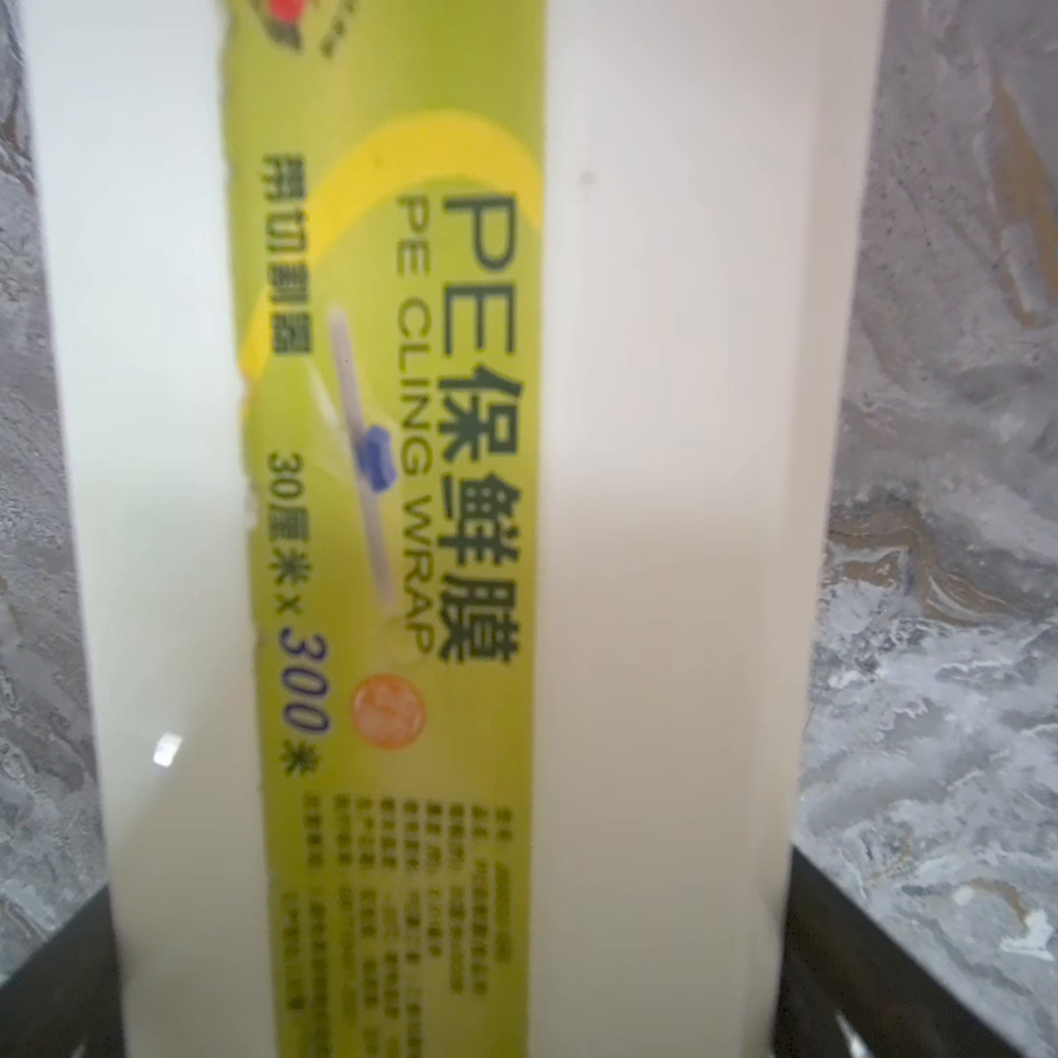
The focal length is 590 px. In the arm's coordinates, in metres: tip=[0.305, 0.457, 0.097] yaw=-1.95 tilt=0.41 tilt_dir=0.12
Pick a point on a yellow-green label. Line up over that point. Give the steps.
Yellow-green label: pixel (383, 126)
Where the gripper would land: (474, 859)
Error right in the picture: about -0.002 m
Error up in the picture: about 0.087 m
Picture right, in the arm's axes = (cos(yaw), sin(yaw)) = (cos(-1.95), sin(-1.95)) = (-0.370, -0.929)
Picture up, in the arm's axes = (-sin(yaw), cos(yaw)) = (0.929, -0.370)
Move = error right * picture right + error up * picture up = -0.002 * (-0.370, -0.929) + 0.087 * (0.929, -0.370) = (0.082, -0.030) m
New position = tip + move = (0.305, 0.457) + (0.082, -0.030) = (0.387, 0.427) m
Distance to move = sqrt(0.082^2 + (-0.030)^2) = 0.087 m
Lined up to begin with (within 0.02 m)? 0.087 >= 0.02, so no
